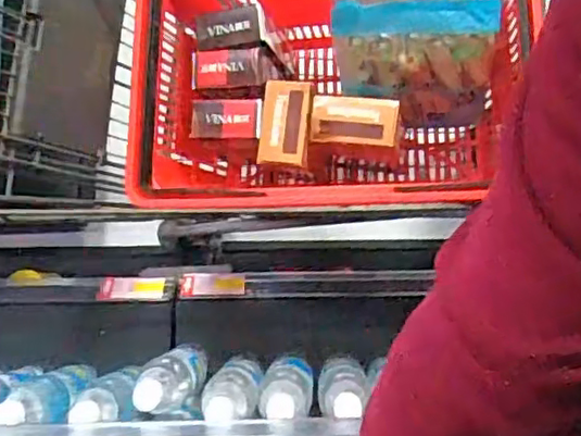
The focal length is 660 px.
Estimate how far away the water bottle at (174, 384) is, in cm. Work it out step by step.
Edges: (131, 400), (207, 361)
Physical size ≈ 11.1 cm
Size in pixels = √((207 − 131)² + (400 − 361)²) = 85 px
Depth = focal length × physical size ÷ size in pixels = 660 × 11.1 ÷ 85 = 86.2 cm
